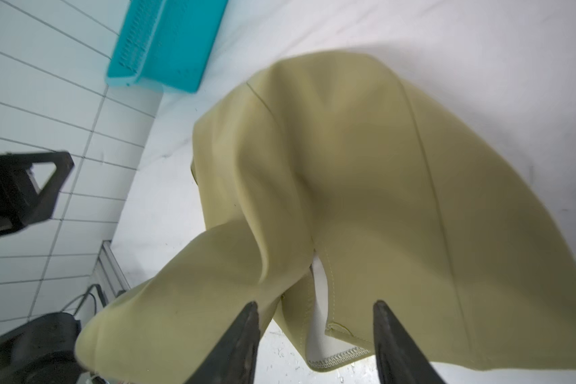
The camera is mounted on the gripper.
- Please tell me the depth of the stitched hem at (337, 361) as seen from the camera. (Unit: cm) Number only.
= 20.8
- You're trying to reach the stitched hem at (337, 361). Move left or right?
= right
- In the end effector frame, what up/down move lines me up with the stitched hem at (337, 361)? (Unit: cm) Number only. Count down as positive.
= 14.1
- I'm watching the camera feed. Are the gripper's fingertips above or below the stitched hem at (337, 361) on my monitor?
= above
